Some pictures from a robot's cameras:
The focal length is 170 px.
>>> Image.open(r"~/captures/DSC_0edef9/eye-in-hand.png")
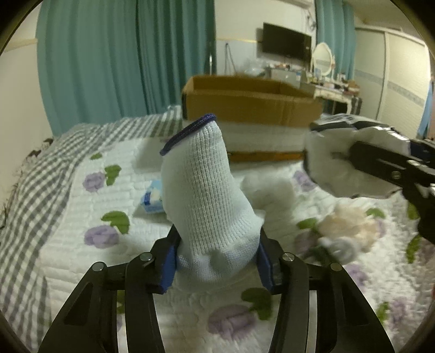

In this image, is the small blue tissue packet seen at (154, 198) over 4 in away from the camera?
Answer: Yep
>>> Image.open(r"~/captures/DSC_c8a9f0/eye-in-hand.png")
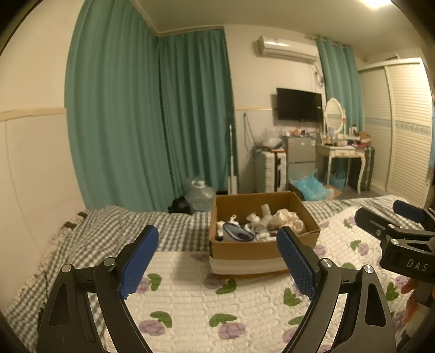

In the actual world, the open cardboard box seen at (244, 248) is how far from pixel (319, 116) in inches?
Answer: 88.7
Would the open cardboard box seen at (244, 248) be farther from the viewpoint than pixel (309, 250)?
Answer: Yep
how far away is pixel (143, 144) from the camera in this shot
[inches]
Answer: 51.4
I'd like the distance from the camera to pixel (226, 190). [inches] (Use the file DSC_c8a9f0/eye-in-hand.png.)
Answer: 85.9
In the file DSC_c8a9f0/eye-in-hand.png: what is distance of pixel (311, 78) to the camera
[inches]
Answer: 66.0
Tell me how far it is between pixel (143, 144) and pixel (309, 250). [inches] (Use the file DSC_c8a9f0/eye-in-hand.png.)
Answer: 56.7
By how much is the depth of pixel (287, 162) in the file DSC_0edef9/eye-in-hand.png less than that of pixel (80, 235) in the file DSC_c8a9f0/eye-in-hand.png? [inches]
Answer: 3.7
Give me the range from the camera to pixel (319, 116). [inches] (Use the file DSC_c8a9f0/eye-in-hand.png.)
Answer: 70.6
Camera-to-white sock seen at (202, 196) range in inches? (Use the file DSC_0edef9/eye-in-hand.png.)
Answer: 3.3
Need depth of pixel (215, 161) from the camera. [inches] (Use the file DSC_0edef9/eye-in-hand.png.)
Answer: 3.2
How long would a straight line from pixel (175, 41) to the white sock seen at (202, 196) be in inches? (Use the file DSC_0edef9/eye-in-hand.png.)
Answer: 82.1
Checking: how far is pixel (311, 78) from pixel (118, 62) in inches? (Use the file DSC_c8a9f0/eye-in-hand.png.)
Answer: 88.1
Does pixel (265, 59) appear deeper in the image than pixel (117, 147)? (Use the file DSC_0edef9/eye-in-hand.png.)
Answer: Yep
